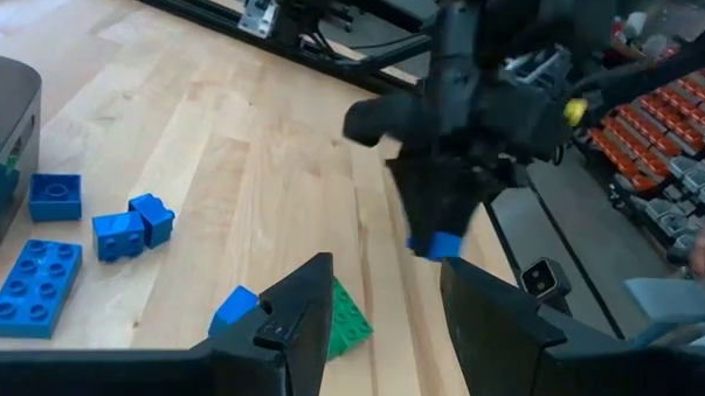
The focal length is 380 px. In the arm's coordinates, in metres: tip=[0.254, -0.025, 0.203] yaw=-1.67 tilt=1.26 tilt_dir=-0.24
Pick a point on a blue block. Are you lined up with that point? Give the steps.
Blue block: at (442, 243)
Where the gripper would land if lowered straight down: below the image
Error right in the image ≈ 0.114 m
Error up in the image ≈ 0.151 m
Image right, in the arm's axes = (cos(yaw), sin(yaw)) = (cos(-1.67), sin(-1.67)) = (-0.099, -0.995)
Image up, in the arm's axes = (-sin(yaw), cos(yaw)) = (0.995, -0.099)
Move = error right × image right + error up × image up = 0.114 × (-0.099, -0.995) + 0.151 × (0.995, -0.099) = (0.139, -0.128) m
New position = tip + move = (0.254, -0.025) + (0.139, -0.128) = (0.393, -0.153) m
Length of the move = √(0.139² + (-0.128)²) = 0.189 m
Lined up (within 0.02 m)? 0.189 ≥ 0.02, so no
